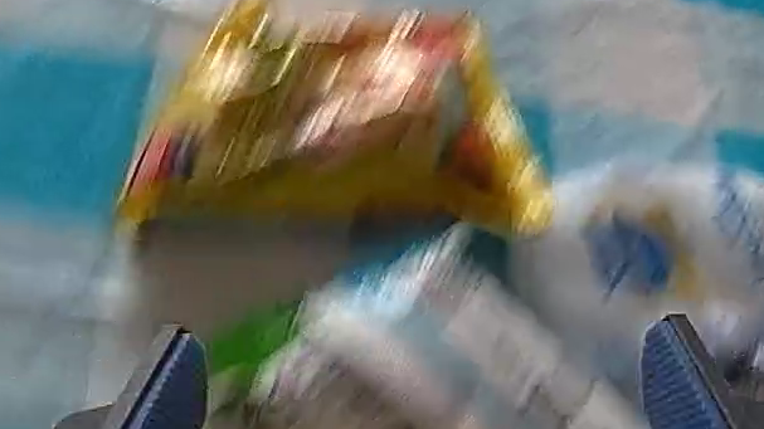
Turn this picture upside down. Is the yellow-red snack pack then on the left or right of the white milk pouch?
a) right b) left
a
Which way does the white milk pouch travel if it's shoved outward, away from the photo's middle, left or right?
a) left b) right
b
